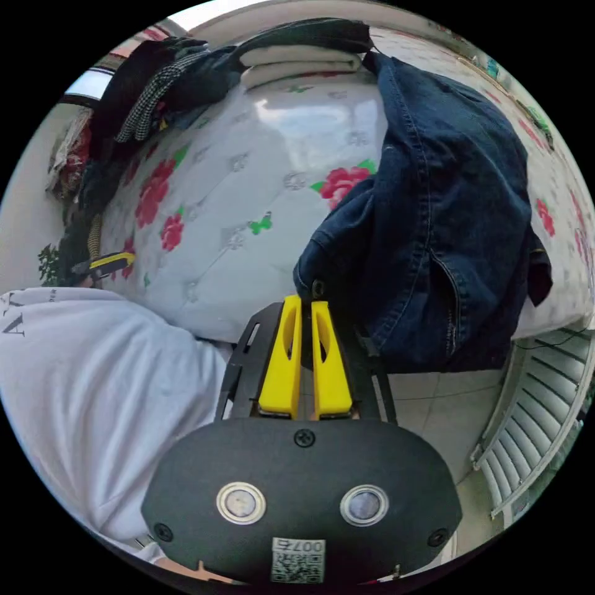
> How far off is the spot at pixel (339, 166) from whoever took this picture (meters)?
around 0.19 metres
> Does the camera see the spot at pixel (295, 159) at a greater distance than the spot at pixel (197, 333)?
no
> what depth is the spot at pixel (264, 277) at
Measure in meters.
around 0.23 metres
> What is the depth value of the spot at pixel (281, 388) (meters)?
around 0.06 metres
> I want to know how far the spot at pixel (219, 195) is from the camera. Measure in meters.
around 0.24 metres
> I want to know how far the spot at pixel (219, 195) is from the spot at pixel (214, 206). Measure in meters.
around 0.02 metres
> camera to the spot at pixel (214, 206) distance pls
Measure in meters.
around 0.25 metres
